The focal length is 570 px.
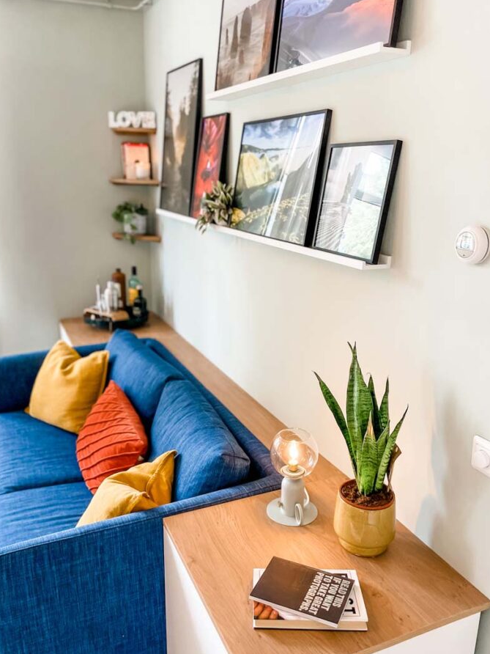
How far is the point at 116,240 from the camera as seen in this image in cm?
386

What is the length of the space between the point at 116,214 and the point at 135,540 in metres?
2.58

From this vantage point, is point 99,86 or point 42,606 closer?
point 42,606

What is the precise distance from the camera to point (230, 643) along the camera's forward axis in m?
1.21

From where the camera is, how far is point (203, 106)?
281 cm

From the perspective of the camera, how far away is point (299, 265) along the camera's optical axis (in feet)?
6.68

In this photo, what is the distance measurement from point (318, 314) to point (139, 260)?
2.27 meters

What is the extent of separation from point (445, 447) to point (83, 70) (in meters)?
3.18

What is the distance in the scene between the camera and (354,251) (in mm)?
1635

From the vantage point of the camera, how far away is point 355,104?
1.67 m

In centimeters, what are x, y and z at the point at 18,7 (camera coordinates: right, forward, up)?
(-129, 331, 182)

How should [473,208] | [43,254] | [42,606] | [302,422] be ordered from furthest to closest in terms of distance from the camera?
[43,254] → [302,422] → [42,606] → [473,208]

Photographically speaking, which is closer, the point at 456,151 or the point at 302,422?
the point at 456,151

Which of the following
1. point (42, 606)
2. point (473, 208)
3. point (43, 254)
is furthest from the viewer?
point (43, 254)

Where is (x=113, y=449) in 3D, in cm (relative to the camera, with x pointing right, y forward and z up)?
(-52, 221, -48)

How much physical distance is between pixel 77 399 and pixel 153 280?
1.41 metres

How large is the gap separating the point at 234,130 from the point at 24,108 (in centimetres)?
166

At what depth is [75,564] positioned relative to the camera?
5.09 ft

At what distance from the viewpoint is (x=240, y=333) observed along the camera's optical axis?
8.45ft

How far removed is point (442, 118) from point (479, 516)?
95 centimetres

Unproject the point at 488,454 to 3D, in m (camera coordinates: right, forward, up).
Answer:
(0.56, 1.30, -0.29)

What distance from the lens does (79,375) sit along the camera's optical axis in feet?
9.07
